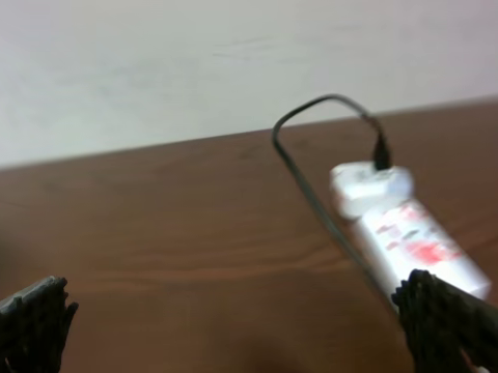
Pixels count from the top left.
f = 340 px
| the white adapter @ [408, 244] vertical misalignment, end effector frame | down by 10.0 centimeters |
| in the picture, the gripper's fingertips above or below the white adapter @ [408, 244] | below |
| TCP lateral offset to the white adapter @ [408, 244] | right by 16.0 centimeters |
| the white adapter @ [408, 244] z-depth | 29.6 centimeters |
